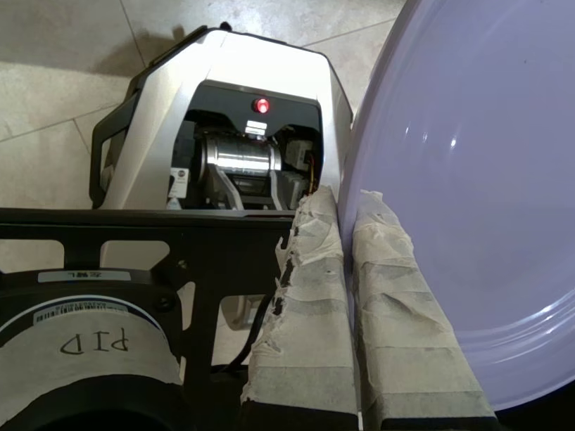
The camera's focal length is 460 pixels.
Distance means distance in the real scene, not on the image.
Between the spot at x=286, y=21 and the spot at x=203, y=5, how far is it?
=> 199 mm
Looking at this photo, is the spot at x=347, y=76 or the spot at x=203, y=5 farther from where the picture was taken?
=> the spot at x=347, y=76
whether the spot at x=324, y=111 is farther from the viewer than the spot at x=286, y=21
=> nope
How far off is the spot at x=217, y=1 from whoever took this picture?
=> 1033 mm
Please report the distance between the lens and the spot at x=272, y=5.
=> 1080 mm
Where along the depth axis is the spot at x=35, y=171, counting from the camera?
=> 1010 mm
